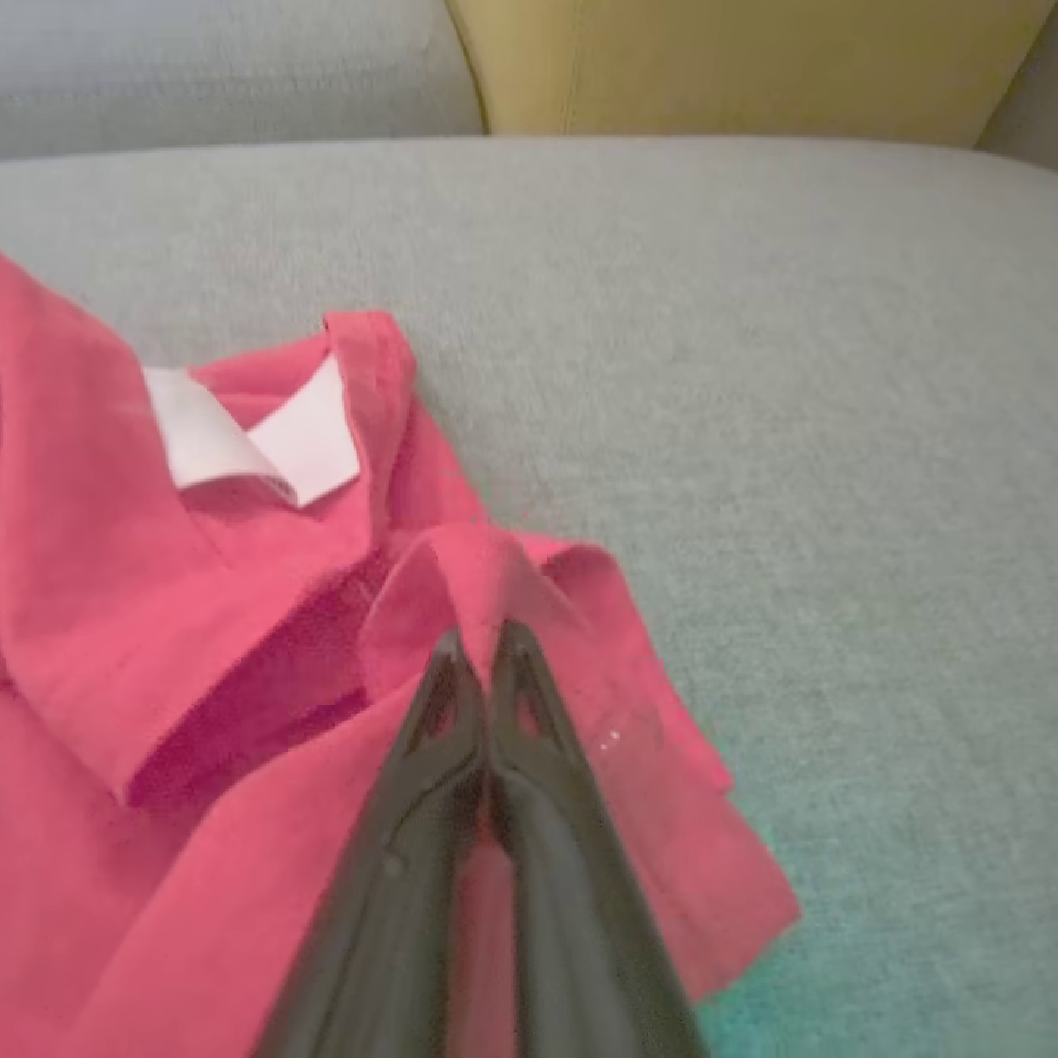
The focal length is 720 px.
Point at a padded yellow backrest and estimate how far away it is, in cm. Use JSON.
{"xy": [819, 68], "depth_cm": 38.7}
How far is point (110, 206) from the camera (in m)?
0.24
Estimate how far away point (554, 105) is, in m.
0.41
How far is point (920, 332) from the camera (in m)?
0.23
